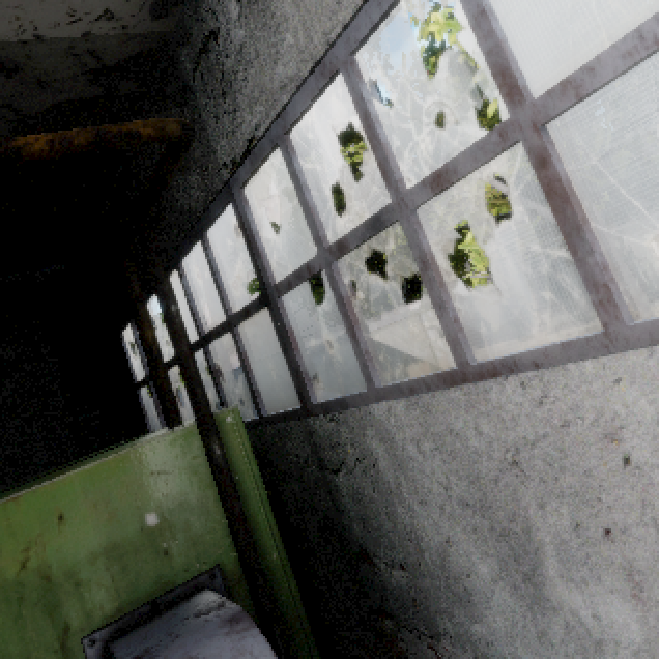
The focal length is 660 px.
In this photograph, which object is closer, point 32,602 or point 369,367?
point 32,602

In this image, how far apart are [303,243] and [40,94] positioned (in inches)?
644

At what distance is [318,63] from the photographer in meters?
4.66

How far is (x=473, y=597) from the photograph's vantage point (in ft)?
16.7

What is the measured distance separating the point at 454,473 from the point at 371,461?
116 centimetres

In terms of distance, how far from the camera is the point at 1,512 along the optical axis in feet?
15.3

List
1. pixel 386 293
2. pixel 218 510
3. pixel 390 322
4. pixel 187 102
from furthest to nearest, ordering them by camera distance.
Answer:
pixel 386 293, pixel 390 322, pixel 187 102, pixel 218 510

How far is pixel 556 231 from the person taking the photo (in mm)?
18734

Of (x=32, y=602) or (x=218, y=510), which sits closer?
(x=32, y=602)

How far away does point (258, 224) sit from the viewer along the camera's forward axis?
671 cm

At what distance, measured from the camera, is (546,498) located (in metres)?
4.02

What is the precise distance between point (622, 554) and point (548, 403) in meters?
0.82

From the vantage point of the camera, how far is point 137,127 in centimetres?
335

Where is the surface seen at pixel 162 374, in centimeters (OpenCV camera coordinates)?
(-130, 29, 561)

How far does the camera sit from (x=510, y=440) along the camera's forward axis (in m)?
4.12

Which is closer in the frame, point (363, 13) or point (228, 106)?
point (363, 13)

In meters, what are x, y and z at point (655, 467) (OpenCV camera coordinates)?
(1.57, 0.63, 3.23)

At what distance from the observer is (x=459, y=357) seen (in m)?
4.37

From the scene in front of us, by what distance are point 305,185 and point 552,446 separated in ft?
9.53

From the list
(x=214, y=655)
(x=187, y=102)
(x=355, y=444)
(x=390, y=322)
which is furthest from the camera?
(x=390, y=322)

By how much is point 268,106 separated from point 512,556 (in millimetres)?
3859

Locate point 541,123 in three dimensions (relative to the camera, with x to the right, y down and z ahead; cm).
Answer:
(107, -103, 312)

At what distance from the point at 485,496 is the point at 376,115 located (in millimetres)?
2624
